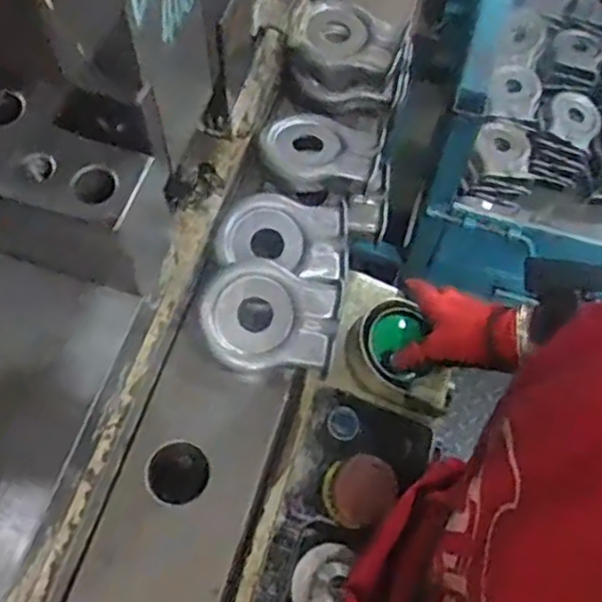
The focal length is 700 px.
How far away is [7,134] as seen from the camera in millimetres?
446

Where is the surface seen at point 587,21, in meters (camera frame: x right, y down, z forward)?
(0.473, -0.461, 1.121)

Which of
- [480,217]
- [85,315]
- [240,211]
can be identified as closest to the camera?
[85,315]

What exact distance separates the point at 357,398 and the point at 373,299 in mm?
97

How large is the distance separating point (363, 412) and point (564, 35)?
0.834m

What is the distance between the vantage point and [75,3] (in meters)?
0.357

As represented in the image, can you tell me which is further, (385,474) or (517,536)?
(385,474)

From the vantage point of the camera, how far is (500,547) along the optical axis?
282mm

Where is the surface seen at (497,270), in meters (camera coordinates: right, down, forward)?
(0.308, -0.049, 1.086)

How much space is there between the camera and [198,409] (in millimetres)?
614

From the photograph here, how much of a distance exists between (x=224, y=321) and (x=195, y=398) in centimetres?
7.4

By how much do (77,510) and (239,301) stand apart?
20.6cm

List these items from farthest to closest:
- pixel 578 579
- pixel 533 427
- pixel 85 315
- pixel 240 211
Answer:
pixel 240 211 → pixel 85 315 → pixel 533 427 → pixel 578 579

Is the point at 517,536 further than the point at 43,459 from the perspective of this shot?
No

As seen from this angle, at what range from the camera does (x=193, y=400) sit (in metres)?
0.615

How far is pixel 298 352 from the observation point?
1.980 ft

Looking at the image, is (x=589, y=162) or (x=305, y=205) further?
(x=589, y=162)

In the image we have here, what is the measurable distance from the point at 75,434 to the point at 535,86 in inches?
36.99

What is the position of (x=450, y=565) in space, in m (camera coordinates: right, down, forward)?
(0.069, 0.121, 0.327)

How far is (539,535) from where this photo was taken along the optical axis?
0.867 ft

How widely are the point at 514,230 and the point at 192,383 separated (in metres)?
0.534

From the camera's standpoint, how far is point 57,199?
0.429 metres

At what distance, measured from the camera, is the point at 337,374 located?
2.086 feet
